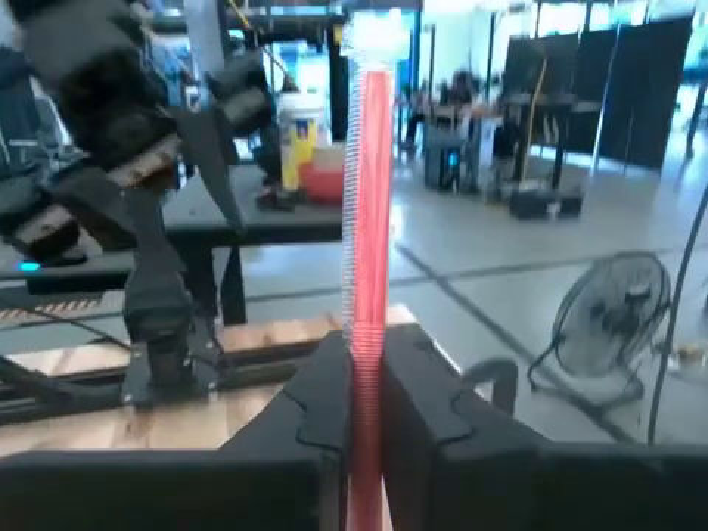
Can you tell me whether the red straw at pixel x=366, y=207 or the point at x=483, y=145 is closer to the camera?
The red straw at pixel x=366, y=207.
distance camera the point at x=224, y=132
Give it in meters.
0.30 m.
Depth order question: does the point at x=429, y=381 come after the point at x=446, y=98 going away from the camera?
No.
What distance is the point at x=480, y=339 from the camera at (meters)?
2.52 m.
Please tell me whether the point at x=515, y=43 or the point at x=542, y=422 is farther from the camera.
The point at x=515, y=43.
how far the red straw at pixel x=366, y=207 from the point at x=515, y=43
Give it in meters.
5.53 m.
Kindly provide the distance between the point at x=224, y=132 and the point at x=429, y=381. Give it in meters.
0.27 m.
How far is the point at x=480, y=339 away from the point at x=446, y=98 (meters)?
3.54 m.
